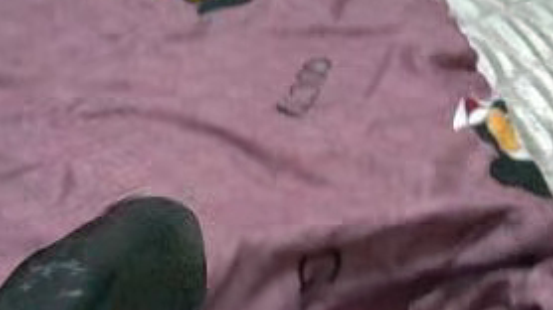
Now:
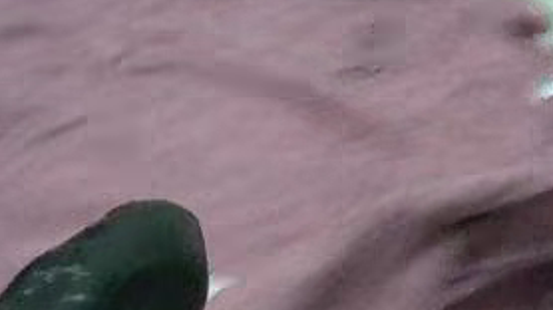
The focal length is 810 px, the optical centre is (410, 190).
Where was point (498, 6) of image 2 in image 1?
[428, 41]
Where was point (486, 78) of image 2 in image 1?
[399, 114]
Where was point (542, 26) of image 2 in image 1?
[466, 60]
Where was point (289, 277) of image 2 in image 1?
hidden
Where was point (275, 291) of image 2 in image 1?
out of view
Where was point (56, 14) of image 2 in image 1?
[25, 64]
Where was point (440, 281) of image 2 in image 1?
[291, 304]
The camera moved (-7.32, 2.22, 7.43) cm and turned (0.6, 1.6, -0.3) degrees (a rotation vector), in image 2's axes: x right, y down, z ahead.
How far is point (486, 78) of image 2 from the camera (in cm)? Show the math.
Match in image 1: (399, 114)
Lens distortion: small
Corrected for the turn = (399, 114) rotated by (-0.6, -1.6, 0.3) degrees = (377, 122)
Parallax in x = 377 − 486 = -109 px
Pixels from centre = 377 − 410 = -33 px
Depth = (focal length × move right − pixels from centre × move ahead) / parallax = (810 × (-7.32) − (-33) × 7.43) / (-109) = (-5929.2 − (-245.19)) / (-109) = -5684.01 / (-109) = 52.1 cm
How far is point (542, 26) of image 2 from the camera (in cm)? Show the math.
Match in image 1: (466, 60)
Lens distortion: small
Corrected for the turn = (466, 60) rotated by (-0.6, -1.6, 0.3) degrees = (444, 69)
Parallax in x = 444 − 542 = -98 px
Pixels from centre = 444 − 410 = 34 px
Depth = (focal length × move right − pixels from centre × move ahead) / parallax = (810 × (-7.32) − 34 × 7.43) / (-98) = (-5929.2 − 252.62) / (-98) = -6181.82 / (-98) = 63.1 cm
